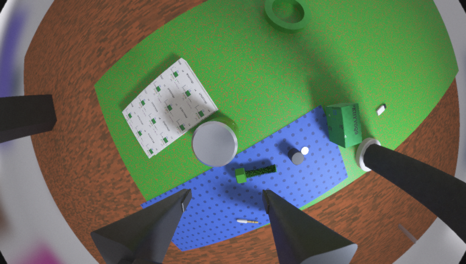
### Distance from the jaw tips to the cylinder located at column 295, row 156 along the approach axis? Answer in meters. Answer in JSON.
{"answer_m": 0.180}

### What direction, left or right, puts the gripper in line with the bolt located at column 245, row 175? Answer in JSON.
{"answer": "right"}

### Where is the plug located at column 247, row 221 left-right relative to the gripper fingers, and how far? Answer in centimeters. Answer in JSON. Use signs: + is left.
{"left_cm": -3.7}

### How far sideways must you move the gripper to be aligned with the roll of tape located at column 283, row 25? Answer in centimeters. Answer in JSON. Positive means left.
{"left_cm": -11.0}

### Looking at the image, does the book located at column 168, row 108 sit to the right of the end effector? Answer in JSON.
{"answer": false}

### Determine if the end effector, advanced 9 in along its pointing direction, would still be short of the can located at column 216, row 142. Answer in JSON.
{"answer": false}

